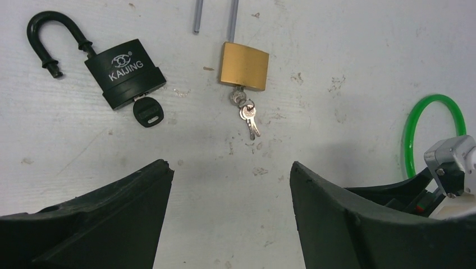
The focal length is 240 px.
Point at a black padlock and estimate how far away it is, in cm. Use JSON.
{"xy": [128, 75], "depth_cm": 21.9}
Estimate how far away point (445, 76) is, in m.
0.455
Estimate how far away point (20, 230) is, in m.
0.048
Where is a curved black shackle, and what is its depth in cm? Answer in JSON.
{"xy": [46, 16], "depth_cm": 20.7}
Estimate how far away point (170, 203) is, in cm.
26.9
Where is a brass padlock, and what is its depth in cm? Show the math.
Position in the image: (245, 60)
Edges: (222, 62), (267, 71)
Span in the image = sqrt((267 - 222)**2 + (71 - 62)**2) = 46 px
True span ~ 5.5 cm
Distance from the camera = focal length * true span / span in the image = 240 * 5.5 / 46 = 28.7 cm
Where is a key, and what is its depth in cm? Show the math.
Position in the image: (248, 109)
Edges: (246, 105), (253, 139)
Span in the image = sqrt((253 - 246)**2 + (139 - 105)**2) = 35 px
True span ~ 4.4 cm
Distance from the camera = focal length * true span / span in the image = 240 * 4.4 / 35 = 30.2 cm
